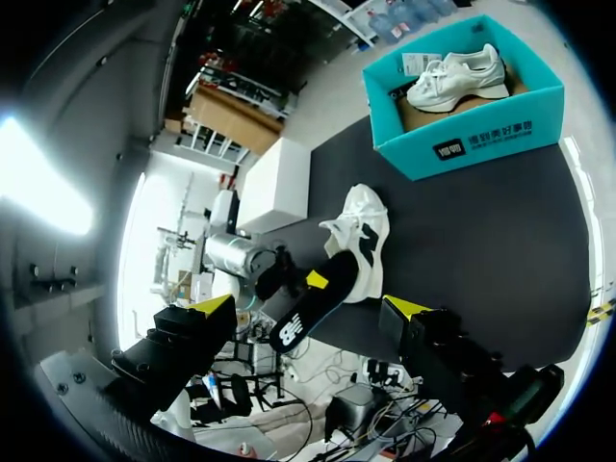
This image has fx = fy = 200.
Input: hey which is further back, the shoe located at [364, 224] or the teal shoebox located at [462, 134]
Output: The shoe sits farther back.
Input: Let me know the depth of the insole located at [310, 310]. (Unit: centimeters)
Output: Its depth is about 35.0 cm.
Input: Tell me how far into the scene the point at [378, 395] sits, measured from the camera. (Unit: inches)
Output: I'd say 32.4 in.
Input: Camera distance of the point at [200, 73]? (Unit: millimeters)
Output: 2191 mm, roughly.
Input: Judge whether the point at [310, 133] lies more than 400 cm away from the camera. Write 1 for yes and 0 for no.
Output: 0
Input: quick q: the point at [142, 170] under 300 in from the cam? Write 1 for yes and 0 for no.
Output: 1
